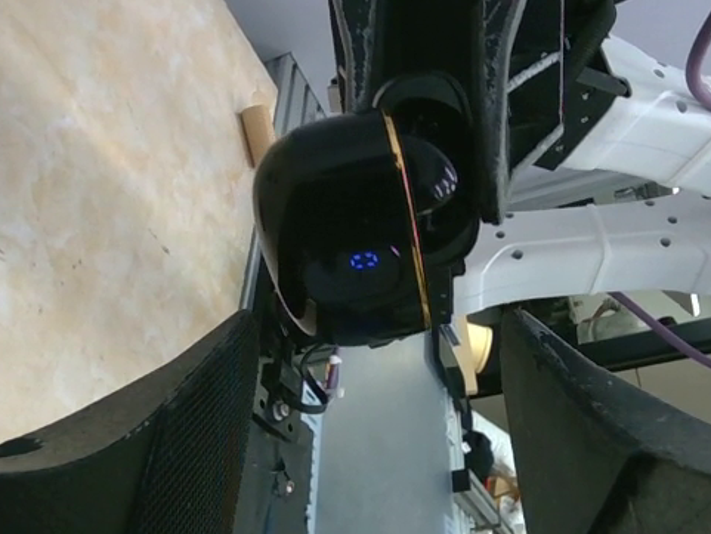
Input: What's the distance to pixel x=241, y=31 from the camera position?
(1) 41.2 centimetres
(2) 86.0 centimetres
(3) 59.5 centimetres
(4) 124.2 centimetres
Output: (3)
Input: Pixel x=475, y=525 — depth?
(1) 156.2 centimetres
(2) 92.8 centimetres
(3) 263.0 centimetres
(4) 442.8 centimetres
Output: (2)
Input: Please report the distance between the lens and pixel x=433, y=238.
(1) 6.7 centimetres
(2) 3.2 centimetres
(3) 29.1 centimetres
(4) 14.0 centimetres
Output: (4)
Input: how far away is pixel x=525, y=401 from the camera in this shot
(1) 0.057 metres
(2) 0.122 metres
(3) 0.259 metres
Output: (2)
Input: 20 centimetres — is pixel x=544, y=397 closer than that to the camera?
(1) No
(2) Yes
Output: (2)
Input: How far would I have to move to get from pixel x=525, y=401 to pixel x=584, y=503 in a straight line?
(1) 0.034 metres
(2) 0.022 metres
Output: (1)
